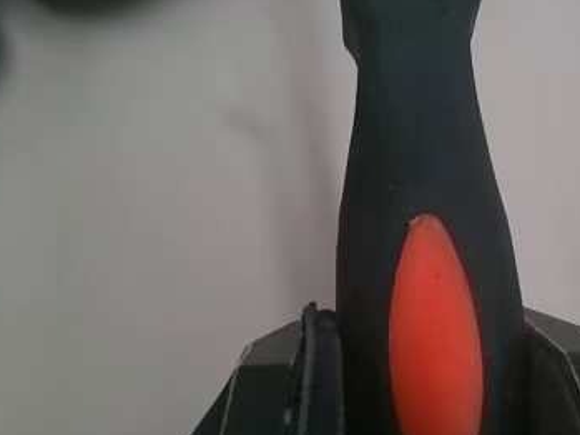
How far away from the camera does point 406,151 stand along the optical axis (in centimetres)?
8.4

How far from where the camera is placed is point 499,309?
0.077m

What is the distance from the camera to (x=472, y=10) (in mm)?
95

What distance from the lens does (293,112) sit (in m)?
0.193

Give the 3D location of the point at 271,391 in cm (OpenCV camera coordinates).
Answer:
(-0.2, 1.8, 6.8)

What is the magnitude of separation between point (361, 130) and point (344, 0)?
0.86 inches

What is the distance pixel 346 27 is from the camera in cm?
9.9

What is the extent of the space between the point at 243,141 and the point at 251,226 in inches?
1.13

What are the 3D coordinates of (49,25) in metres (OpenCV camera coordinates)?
(-0.075, -0.060, 0.221)

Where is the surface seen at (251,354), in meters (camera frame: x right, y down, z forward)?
(-0.004, 0.016, 0.076)

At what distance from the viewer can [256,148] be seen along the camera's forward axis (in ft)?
0.616

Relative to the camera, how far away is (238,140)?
19.0 cm

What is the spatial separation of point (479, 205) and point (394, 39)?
0.027 m

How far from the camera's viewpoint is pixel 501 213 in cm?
8.4

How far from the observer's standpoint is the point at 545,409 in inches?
2.77

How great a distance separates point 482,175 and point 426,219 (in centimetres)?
1.2
